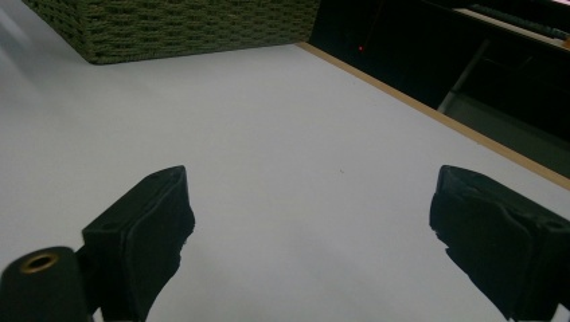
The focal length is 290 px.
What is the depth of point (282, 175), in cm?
24.3
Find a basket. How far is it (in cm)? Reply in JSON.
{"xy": [117, 30], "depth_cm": 30.0}
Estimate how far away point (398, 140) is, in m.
0.342
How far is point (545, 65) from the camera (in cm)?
134.5
